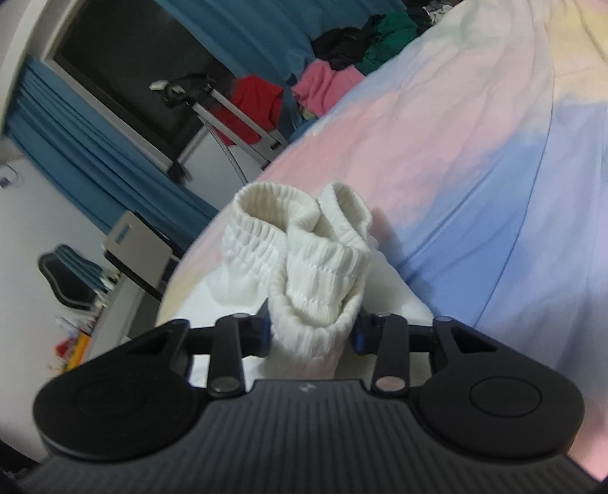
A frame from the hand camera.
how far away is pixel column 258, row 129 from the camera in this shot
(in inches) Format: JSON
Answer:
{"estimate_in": 51.3}
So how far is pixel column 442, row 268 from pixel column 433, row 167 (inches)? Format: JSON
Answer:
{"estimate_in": 5.1}
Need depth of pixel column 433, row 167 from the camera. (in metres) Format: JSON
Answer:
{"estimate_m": 0.268}
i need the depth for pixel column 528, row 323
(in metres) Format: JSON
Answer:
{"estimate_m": 0.118}
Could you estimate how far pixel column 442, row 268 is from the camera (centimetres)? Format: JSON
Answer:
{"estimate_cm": 18.9}
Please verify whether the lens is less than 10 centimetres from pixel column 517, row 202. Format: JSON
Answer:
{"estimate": false}
